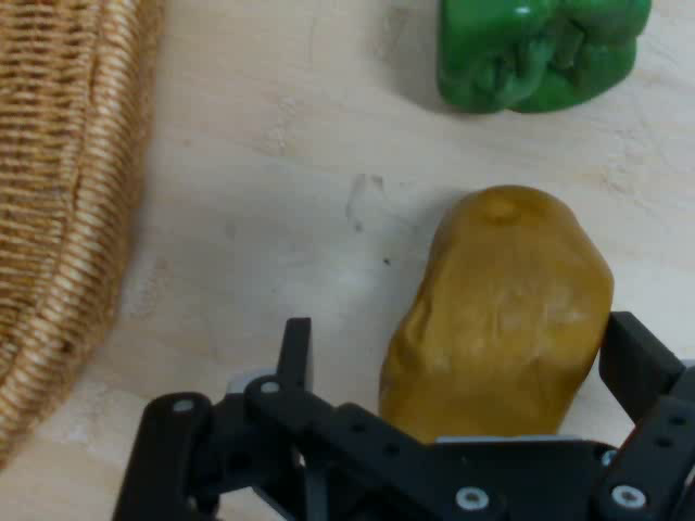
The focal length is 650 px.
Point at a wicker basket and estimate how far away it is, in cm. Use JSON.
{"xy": [51, 92], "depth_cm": 23.6}
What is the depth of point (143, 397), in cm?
22.8
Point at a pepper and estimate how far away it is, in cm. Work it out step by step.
Pixel: (517, 54)
Edges: (439, 56), (634, 56)
Span in pixels = 634 - 439 = 195 px
Actual span ≈ 6.2 cm
Distance = focal length * actual span / span in pixels = 650 * 6.2 / 195 = 20.7 cm
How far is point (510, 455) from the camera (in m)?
0.114
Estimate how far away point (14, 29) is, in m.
0.250
